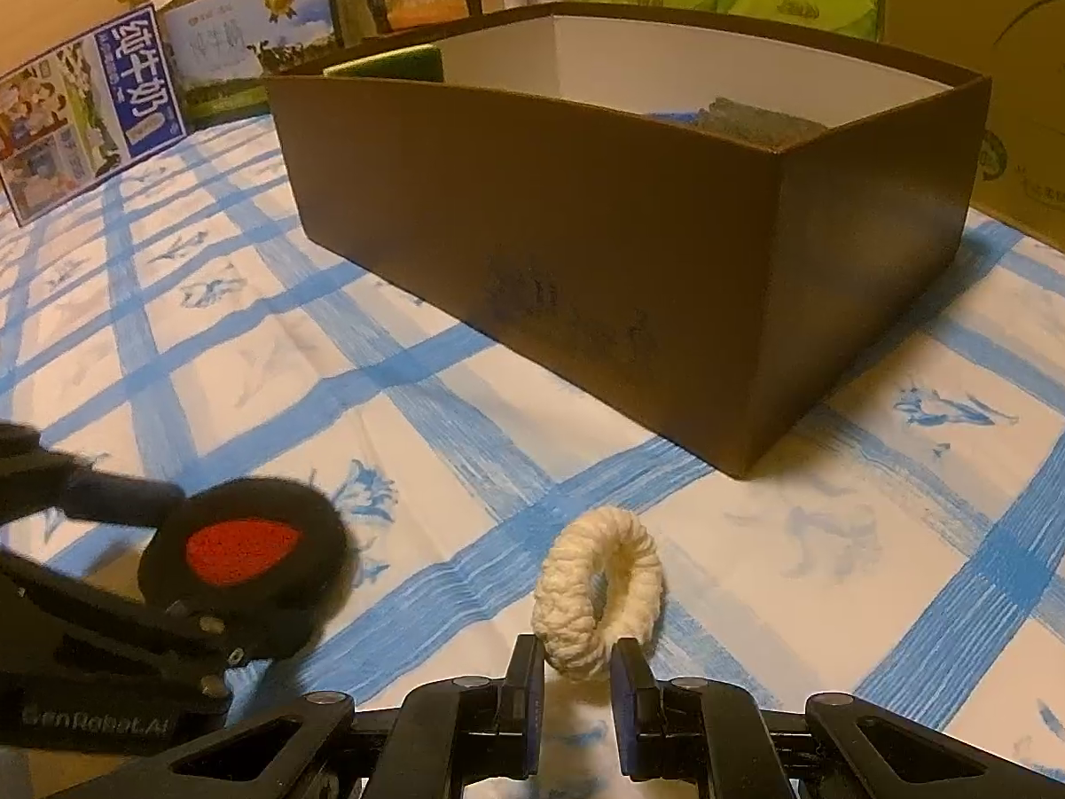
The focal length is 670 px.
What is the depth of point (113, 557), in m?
0.221
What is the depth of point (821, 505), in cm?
21.8
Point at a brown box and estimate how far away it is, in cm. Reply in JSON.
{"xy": [699, 279], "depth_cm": 18.5}
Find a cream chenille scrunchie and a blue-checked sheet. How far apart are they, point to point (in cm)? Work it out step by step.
Cream chenille scrunchie: at (610, 544), depth ≈ 15.8 cm
Blue-checked sheet: at (1023, 536), depth ≈ 20.0 cm
Difference in the image plane ≈ 15.3 cm
Depth difference = 20.0 - 15.8 = 4.2 cm
Total distance = √(difference in the image plane² + depth difference²) = √(15.3² + 4.2²) = 15.9 cm
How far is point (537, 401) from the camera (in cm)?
26.3
